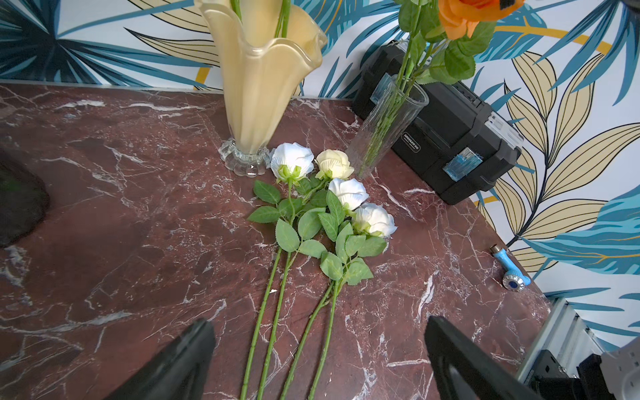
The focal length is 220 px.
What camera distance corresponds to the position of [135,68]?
16.40 inches

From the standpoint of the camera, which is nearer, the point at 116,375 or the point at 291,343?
the point at 116,375

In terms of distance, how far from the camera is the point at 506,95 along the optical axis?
0.616m

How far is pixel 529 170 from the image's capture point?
0.607m

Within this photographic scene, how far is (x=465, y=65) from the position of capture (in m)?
0.265

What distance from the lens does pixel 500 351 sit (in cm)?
42.9

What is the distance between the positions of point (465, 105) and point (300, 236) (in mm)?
475

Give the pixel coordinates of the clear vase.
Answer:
[387,128]

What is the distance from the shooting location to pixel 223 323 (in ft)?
0.931

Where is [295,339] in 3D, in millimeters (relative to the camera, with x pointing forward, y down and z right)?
(306, 179, -33)

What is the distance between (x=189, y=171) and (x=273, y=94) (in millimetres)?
198

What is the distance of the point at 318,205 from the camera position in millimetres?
413

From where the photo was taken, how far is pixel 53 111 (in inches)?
13.26

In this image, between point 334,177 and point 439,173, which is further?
point 439,173

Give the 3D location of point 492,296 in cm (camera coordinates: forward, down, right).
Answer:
(49.6, 20.3, 38.4)

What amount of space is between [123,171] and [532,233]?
94.4 cm

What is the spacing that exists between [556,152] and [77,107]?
99.7 centimetres

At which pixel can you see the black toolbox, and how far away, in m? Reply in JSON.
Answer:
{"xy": [450, 139], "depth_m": 0.532}
